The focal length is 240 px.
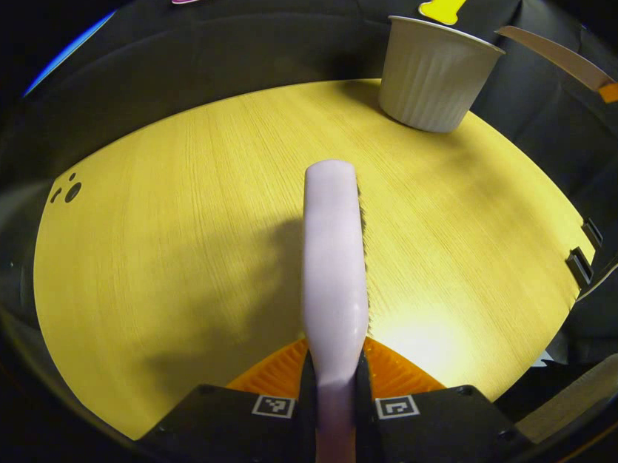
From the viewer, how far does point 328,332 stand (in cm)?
10.3

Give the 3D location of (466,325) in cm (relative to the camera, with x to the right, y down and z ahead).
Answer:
(16.0, 11.1, 18.7)

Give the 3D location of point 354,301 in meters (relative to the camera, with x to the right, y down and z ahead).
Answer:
(0.022, 0.039, 0.109)

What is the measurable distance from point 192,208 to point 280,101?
26.9cm

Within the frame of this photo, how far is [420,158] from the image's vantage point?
0.297 meters

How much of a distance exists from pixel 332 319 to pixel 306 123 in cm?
32.5

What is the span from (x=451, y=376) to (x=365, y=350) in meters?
0.146

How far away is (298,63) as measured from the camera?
1.099ft

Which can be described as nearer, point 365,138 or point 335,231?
point 335,231

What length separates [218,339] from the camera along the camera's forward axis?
186 mm

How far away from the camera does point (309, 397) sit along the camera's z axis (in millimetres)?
78

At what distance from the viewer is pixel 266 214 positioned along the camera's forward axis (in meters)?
0.250

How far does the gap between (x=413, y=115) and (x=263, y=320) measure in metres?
0.388

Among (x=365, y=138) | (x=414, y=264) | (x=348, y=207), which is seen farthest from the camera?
(x=365, y=138)

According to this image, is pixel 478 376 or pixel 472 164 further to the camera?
pixel 472 164

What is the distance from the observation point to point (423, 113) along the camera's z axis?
304mm

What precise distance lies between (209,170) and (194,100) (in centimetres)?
20.5

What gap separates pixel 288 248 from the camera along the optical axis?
230 mm

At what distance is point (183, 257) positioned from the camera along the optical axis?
0.225m

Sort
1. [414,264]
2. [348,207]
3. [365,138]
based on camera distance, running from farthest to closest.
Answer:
1. [365,138]
2. [414,264]
3. [348,207]

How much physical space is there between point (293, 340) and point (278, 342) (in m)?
0.013

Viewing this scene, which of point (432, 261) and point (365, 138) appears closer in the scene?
point (432, 261)

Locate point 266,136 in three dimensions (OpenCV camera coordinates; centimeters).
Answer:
(-6.5, -15.6, 31.6)
